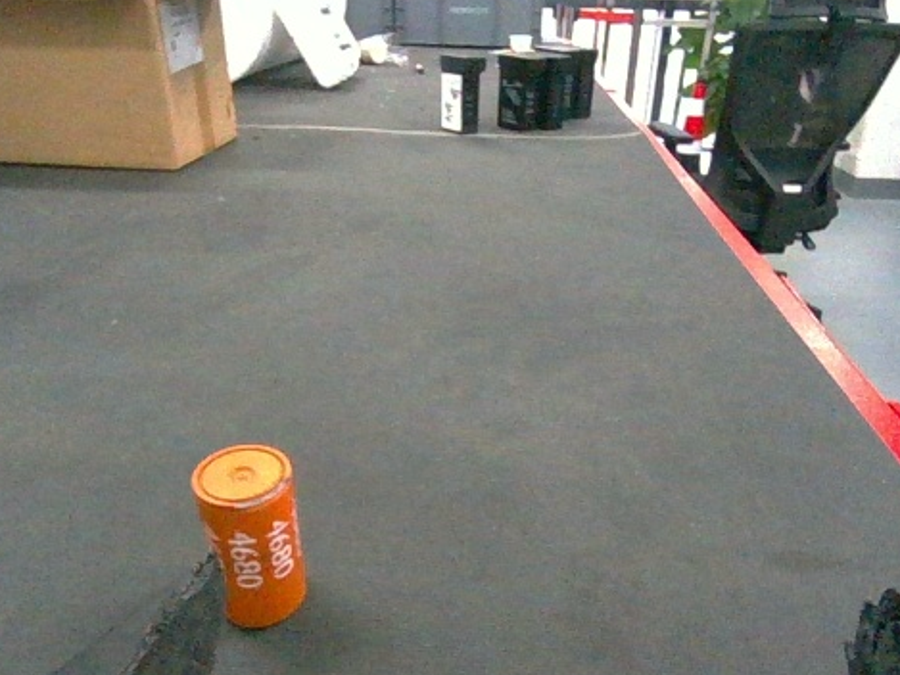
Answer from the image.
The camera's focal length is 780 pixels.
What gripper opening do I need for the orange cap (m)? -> 0.04
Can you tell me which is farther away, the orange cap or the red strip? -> red strip
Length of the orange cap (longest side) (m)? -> 0.09
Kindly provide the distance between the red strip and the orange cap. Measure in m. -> 0.53
